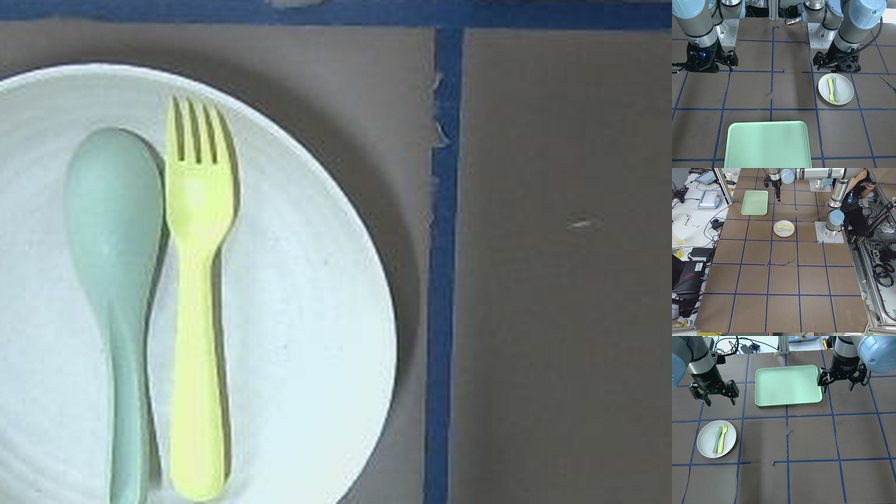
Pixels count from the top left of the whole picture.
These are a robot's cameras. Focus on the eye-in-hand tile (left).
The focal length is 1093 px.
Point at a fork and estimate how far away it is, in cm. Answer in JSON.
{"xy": [195, 332], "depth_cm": 40.5}
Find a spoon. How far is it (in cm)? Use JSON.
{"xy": [120, 288], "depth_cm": 39.4}
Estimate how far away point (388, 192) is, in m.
0.40
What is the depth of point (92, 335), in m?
0.42
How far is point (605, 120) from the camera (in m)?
0.39
